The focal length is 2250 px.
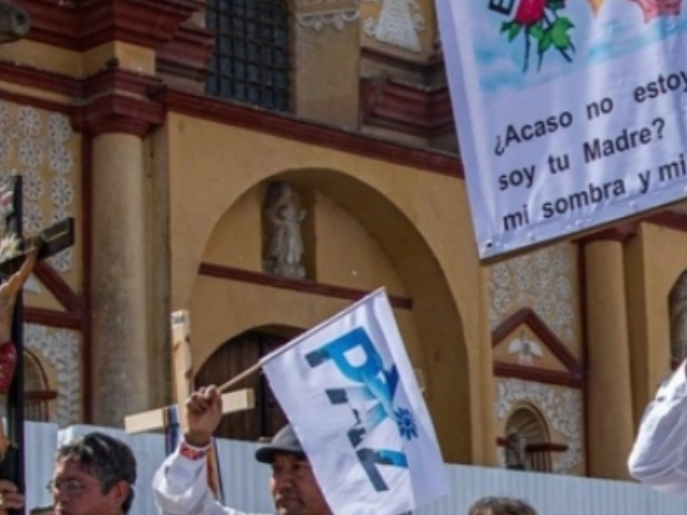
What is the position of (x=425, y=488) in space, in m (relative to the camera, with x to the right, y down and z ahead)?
(0.26, 0.75, 7.39)

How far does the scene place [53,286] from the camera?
1960 cm

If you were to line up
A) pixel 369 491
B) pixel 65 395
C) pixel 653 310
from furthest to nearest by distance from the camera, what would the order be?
pixel 653 310, pixel 65 395, pixel 369 491

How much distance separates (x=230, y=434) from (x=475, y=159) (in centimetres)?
1477

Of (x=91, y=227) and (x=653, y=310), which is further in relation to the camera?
(x=653, y=310)

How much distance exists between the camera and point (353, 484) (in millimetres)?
7217

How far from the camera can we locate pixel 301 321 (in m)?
21.9

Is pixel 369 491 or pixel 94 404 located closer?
pixel 369 491

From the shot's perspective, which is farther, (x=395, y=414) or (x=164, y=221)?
(x=164, y=221)

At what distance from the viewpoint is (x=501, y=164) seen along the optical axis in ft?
19.0

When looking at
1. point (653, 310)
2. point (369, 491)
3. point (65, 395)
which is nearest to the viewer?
point (369, 491)

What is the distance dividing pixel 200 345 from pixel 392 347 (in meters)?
12.9

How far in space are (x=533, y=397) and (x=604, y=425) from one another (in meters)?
0.81

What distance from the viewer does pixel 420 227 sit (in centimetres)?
2210

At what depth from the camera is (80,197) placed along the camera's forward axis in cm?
1997

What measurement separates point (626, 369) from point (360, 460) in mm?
16269

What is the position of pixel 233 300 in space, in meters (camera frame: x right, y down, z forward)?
(-1.00, 0.40, 21.18)

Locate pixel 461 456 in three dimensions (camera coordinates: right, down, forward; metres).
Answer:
(1.15, 1.96, 22.18)

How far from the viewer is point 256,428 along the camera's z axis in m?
20.8

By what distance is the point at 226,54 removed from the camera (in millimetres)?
22614

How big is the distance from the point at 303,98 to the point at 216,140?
7.82 ft

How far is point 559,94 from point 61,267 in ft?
46.9

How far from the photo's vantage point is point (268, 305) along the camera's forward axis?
21.5 metres
